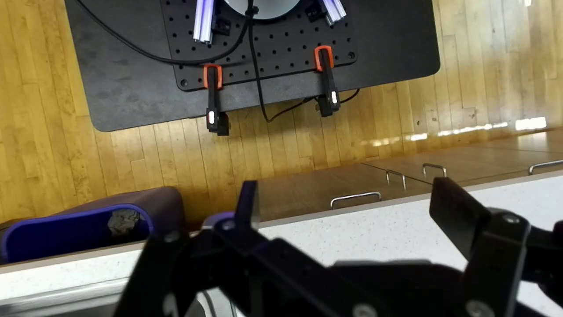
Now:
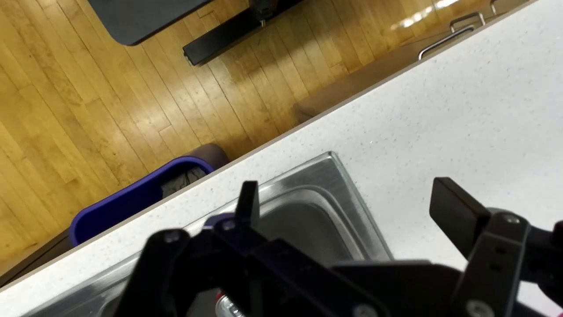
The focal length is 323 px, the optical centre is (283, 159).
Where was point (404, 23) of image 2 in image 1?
[374, 142]
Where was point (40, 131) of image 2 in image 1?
[25, 125]
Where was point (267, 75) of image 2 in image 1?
[243, 146]
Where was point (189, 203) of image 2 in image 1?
[95, 266]
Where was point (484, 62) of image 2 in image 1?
[357, 232]
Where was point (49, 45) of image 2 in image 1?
[67, 58]
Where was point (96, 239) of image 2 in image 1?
[8, 270]
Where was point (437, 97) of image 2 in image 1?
[315, 247]
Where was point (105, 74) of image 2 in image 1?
hidden
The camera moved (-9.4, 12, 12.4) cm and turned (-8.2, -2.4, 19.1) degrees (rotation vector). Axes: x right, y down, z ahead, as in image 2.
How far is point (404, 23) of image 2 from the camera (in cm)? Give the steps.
Match in image 1: (374, 142)
Lens distortion: small
Corrected for the turn = (374, 142) rotated by (8.2, 2.4, -19.1) degrees = (372, 63)
Disparity in y = 63 - 23 = 40 px
Pixels from centre = 63 - 159 = -96 px
Depth = (focal length * move down - pixels from centre * move ahead) / disparity = (323 * 12 - (-96) * 12.4) / 40 = (3876 - (-1190.4)) / 40 = 5066.4 / 40 = 126.7 cm
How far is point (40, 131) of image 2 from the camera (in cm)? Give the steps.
Match in image 1: (25, 125)
Lens distortion: small
Corrected for the turn = (25, 125) rotated by (8.2, 2.4, -19.1) degrees = (40, 163)
Disparity in y = 163 - 131 = 32 px
Pixels from centre = 163 - 159 = 4 px
Depth = (focal length * move down - pixels from centre * move ahead) / disparity = (323 * 12 - 4 * 12.4) / 32 = (3876 - 49.6) / 32 = 3826.4 / 32 = 119.6 cm
